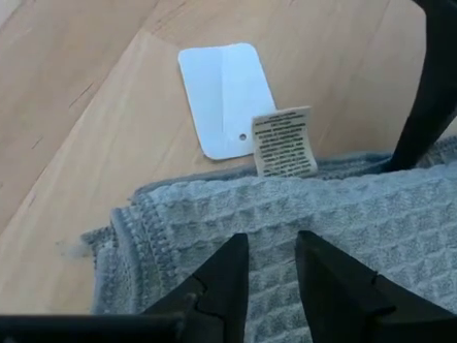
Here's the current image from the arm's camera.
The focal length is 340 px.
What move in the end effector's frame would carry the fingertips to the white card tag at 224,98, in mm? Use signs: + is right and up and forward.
[-16, 43, 50]
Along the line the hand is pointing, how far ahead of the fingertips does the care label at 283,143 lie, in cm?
4.2
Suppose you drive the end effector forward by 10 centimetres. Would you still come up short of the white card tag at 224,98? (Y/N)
N.
